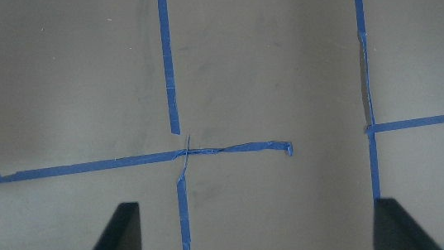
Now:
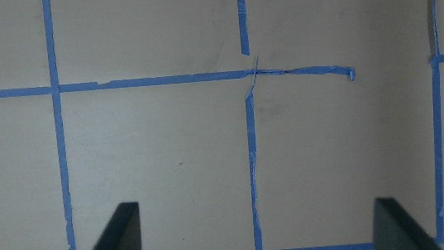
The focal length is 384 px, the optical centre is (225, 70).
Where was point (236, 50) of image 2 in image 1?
[165, 129]
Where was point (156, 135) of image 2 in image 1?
[74, 232]
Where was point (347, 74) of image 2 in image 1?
[285, 149]
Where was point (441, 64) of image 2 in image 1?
[376, 134]
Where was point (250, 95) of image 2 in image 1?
[182, 178]
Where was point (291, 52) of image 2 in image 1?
[225, 129]
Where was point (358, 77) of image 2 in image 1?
[296, 152]
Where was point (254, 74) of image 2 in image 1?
[185, 154]
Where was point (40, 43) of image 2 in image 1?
out of view
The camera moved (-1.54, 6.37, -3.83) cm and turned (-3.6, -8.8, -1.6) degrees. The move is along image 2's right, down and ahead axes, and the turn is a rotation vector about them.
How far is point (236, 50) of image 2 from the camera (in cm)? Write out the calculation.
Same point in image 1: (165, 129)
Lens distortion: small
With the camera's turn undone = (165, 129) rotated by (3.6, 8.8, 1.6) degrees = (223, 103)
Parallax in y = 103 - 50 = 53 px
Pixels from centre = 103 - 70 = 33 px
Depth = (focal length * move down - pixels from centre * move ahead) / parallax = (384 * 6.37 - 33 * (-3.83)) / 53 = (2446.08 - (-126.39)) / 53 = 2572.47 / 53 = 48.5 cm
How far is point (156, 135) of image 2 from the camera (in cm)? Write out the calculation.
Same point in image 1: (74, 232)
Lens distortion: small
With the camera's turn undone = (74, 232) rotated by (3.6, 8.8, 1.6) degrees = (138, 194)
Parallax in y = 194 - 135 = 59 px
Pixels from centre = 194 - 70 = 124 px
Depth = (focal length * move down - pixels from centre * move ahead) / parallax = (384 * 6.37 - 124 * (-3.83)) / 59 = (2446.08 - (-474.92)) / 59 = 2921 / 59 = 49.5 cm
